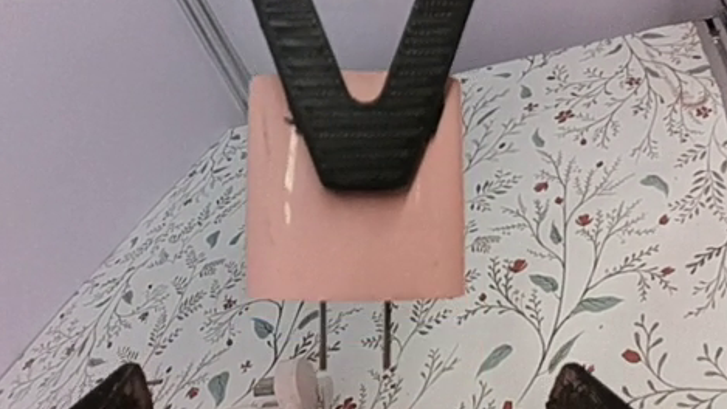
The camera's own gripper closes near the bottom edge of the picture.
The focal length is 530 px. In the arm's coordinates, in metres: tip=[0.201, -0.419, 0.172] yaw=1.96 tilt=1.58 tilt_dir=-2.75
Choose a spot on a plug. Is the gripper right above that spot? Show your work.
Plug: pixel (354, 237)
Spot straight below the gripper: below the picture
Gap right in the picture ~ 0.014 m
Gap up in the picture ~ 0.011 m
Picture right, in the arm's axes = (cos(yaw), sin(yaw)) = (cos(1.96), sin(1.96)) = (-0.379, 0.925)
Picture up, in the arm's axes = (-sin(yaw), cos(yaw)) = (-0.925, -0.379)
Move = gap right * picture right + gap up * picture up = 0.014 * (-0.379, 0.925) + 0.011 * (-0.925, -0.379) = (-0.015, 0.009) m
Goal = tip + move = (0.201, -0.419) + (-0.015, 0.009) = (0.186, -0.410) m
Distance to move = sqrt((-0.015)**2 + 0.009**2) = 0.017 m
Lined up (within 0.02 m)? 0.017 < 0.02, so yes
